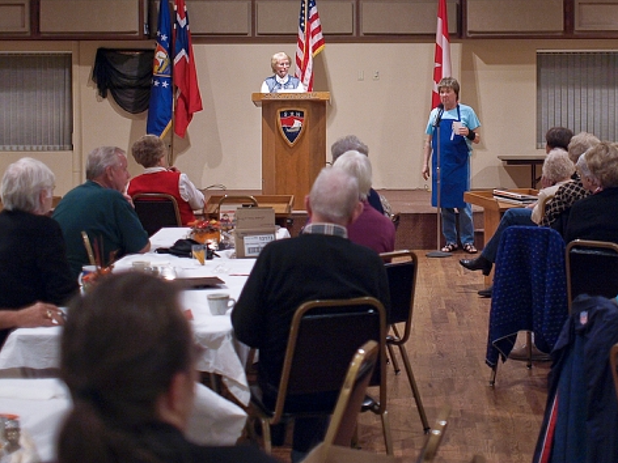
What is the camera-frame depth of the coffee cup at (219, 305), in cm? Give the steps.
Edges: (207, 302), (235, 302)
True span parallel to the image plane ≈ 9.8 cm
Span in the image = 235 - 207 = 28 px
Focal length ≈ 970 px
Distance from the camera = focal length × true span / span in the image = 970 × 9.8 / 28 = 339.5 cm
